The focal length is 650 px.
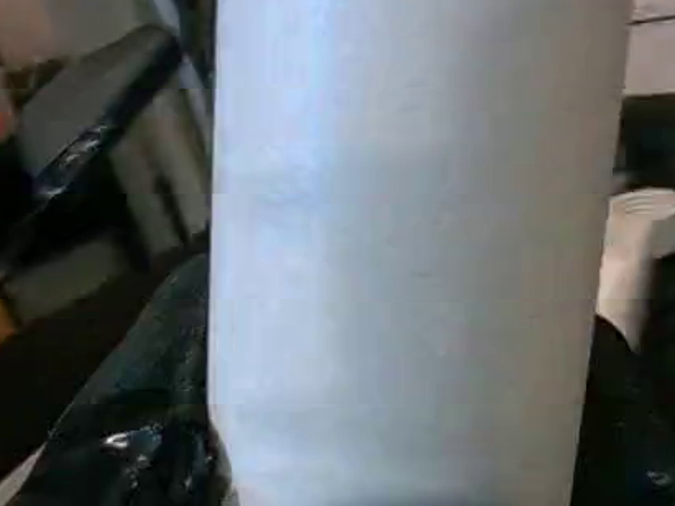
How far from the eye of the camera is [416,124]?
56 millimetres

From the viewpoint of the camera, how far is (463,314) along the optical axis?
2.34 inches

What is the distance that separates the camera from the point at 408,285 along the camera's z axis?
5.9 cm

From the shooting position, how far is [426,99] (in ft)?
0.18

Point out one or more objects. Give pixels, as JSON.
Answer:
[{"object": "leg", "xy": [408, 212]}]

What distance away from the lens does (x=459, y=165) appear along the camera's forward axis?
5.7cm

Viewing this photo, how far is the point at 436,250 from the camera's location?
0.06 metres
